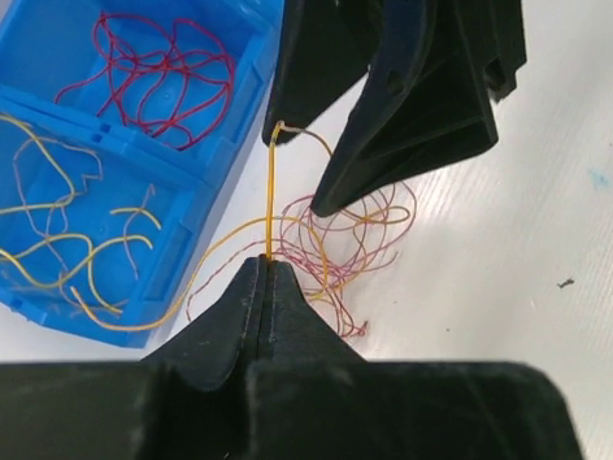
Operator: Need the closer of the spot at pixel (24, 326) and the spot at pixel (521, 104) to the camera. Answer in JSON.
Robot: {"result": "spot at pixel (521, 104)"}
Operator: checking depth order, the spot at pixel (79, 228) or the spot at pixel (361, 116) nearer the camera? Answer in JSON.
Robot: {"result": "spot at pixel (361, 116)"}
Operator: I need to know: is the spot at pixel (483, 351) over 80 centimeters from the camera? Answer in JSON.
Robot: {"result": false}
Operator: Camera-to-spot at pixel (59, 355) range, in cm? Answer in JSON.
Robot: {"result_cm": 48}
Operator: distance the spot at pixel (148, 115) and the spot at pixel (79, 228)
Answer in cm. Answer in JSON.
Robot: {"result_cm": 13}
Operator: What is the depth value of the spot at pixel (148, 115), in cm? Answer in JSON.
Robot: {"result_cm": 52}
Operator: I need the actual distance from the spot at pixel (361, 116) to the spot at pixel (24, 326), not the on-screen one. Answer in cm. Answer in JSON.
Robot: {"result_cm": 46}
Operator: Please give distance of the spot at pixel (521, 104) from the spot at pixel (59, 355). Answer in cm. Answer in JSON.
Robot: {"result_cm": 48}
